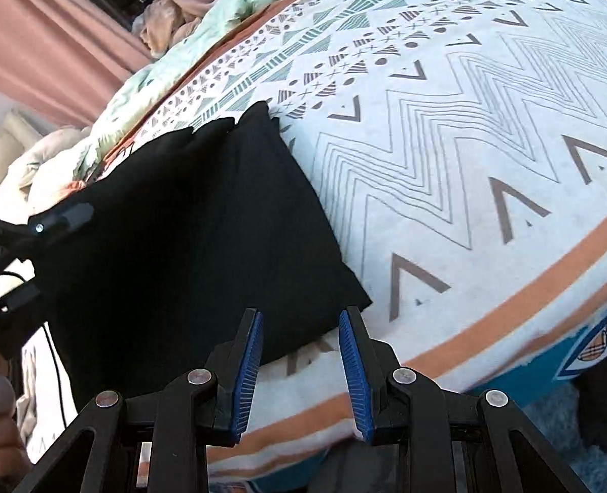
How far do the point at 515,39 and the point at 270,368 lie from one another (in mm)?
398

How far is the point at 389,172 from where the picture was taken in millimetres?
238

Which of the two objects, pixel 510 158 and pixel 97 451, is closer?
pixel 97 451

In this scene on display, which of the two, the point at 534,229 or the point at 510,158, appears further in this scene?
the point at 510,158

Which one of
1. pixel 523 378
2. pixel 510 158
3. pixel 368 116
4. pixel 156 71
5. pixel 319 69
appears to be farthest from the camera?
pixel 156 71

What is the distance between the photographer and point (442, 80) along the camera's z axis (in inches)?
9.93

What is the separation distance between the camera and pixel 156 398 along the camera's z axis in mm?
71

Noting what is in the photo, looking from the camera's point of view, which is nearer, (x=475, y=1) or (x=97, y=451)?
(x=97, y=451)

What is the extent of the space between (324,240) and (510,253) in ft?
0.41

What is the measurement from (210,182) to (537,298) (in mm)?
282

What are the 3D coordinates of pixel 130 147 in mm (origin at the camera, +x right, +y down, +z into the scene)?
(-529, -299, 825)

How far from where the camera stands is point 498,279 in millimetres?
156

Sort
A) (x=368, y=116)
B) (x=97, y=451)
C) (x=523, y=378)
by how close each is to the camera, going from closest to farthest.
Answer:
(x=97, y=451) < (x=523, y=378) < (x=368, y=116)

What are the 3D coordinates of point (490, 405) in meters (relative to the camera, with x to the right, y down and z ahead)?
(0.047, 0.040, 0.062)

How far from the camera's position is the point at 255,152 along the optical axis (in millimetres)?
297

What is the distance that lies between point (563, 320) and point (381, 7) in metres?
0.55

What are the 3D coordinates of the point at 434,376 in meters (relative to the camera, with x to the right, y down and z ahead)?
(0.073, 0.073, 0.155)

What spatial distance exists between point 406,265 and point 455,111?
0.471ft

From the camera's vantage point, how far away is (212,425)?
0.208 ft

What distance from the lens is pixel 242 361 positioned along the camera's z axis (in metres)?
0.09

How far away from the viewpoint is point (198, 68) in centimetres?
86.3

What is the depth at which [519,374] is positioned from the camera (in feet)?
0.46

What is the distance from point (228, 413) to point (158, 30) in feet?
5.68
